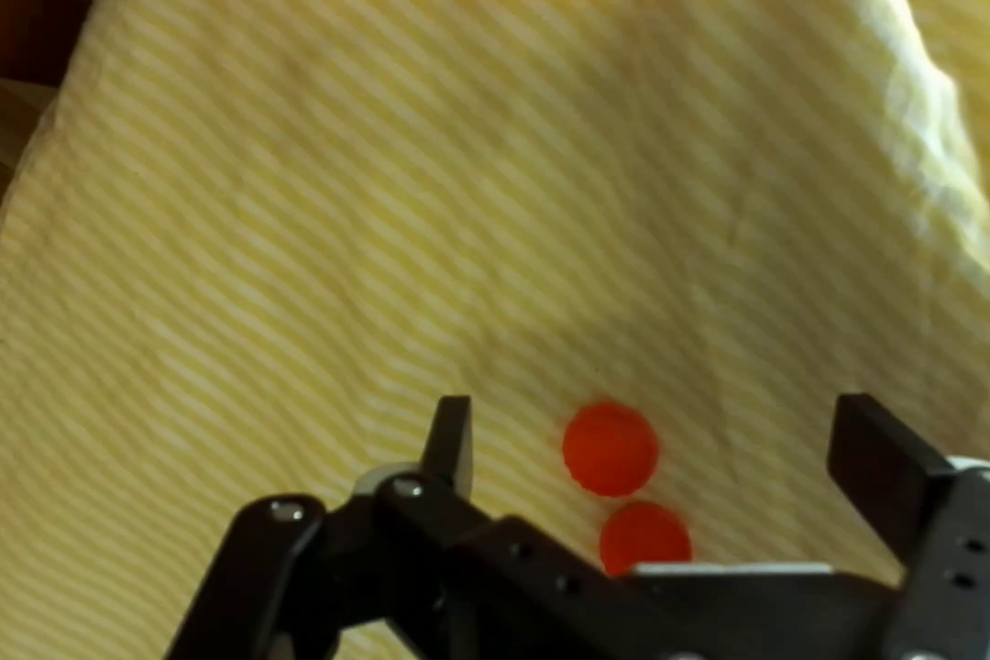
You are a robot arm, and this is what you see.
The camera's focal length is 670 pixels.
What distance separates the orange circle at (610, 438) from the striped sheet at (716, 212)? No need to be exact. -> 8cm or so.
